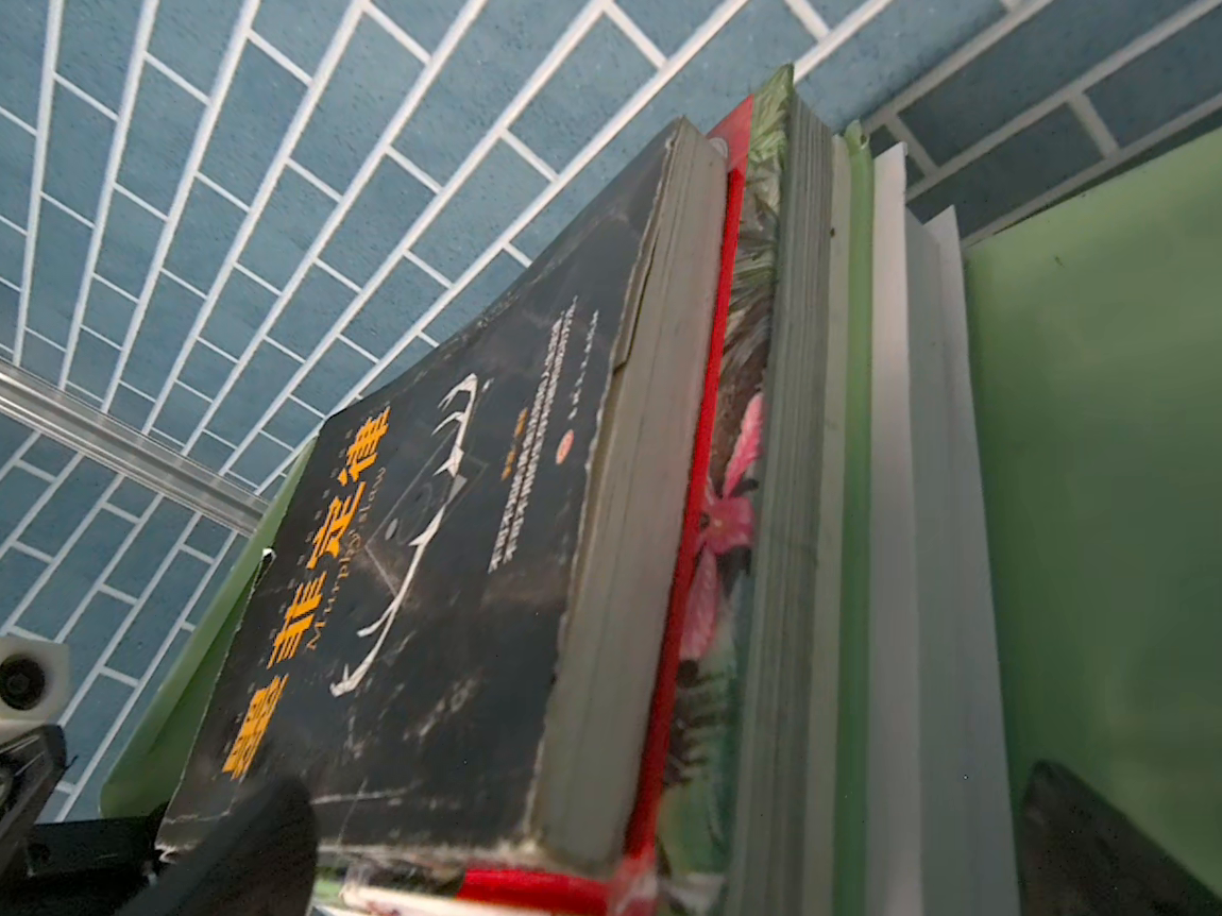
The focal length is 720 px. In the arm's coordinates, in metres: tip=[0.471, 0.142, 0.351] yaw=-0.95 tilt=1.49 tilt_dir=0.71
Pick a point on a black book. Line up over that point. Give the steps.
Black book: at (440, 664)
Going straight down, the gripper lands at: (644, 805)
Error right in the picture ≈ -0.042 m
Error up in the picture ≈ 0.036 m
Picture right, in the arm's axes = (cos(yaw), sin(yaw)) = (cos(-0.95), sin(-0.95)) = (0.582, -0.813)
Picture up, in the arm's axes = (-sin(yaw), cos(yaw)) = (0.813, 0.582)
Move = error right × picture right + error up × picture up = -0.042 × (0.582, -0.813) + 0.036 × (0.813, 0.582) = (0.005, 0.055) m
Target = tip + move = (0.471, 0.142) + (0.005, 0.055) = (0.476, 0.197) m
Length of the move = √(0.005² + 0.055²) = 0.055 m
Lined up to begin with (within 0.02 m)? 0.055 ≥ 0.02, so no
